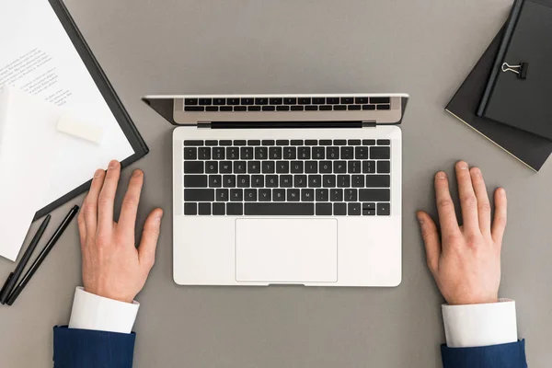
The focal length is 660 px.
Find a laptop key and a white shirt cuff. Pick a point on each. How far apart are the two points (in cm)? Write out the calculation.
Laptop key: pixel (280, 209), depth ≈ 87.1 cm
White shirt cuff: pixel (480, 324), depth ≈ 85.0 cm
Difference in the image plane ≈ 29.8 cm
Depth difference = 87.1 - 85.0 = 2.1 cm
Straight-line distance = √(difference in the image plane² + depth difference²) = √(29.8² + 2.1²) = 29.9 cm
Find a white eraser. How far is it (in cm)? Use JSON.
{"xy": [80, 128], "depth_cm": 88.8}
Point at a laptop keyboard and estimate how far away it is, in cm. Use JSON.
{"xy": [286, 178], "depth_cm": 86.9}
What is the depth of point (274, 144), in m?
0.87
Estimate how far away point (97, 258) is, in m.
0.88
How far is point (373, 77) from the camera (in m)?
0.88
